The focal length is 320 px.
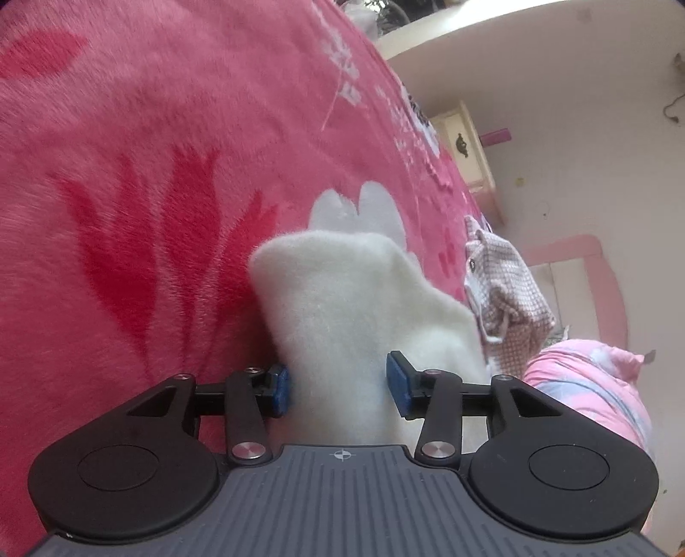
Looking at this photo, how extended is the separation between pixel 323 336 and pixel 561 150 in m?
1.92

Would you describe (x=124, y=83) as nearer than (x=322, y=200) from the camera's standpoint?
Yes

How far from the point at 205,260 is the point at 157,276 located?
2.8cm

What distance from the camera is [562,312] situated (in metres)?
1.22

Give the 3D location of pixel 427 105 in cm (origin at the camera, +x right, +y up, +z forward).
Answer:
(44.1, 94.5, 148.0)

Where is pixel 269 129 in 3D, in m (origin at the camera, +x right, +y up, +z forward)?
(-0.053, 0.108, 0.204)

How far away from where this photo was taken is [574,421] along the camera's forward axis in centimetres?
6.1

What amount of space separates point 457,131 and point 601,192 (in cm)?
84.6

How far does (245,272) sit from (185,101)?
10.6cm

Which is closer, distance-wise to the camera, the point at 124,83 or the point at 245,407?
the point at 245,407

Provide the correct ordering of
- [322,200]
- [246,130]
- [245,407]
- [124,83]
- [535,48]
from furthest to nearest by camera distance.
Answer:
[535,48], [322,200], [246,130], [124,83], [245,407]

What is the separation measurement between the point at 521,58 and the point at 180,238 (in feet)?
5.86

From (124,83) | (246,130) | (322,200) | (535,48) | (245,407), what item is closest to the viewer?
(245,407)

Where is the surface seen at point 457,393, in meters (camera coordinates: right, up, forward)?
(0.034, -0.033, 0.088)

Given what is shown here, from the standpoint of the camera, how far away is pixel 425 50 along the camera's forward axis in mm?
1214

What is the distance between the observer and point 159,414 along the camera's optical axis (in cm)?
7.7

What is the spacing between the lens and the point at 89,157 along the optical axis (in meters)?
0.10

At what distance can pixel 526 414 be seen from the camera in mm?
78

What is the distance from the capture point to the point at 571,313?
1.20 meters

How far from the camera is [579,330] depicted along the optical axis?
116.4 centimetres

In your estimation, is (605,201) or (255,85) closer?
(255,85)

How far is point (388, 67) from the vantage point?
0.50 m

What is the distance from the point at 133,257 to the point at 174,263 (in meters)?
0.02
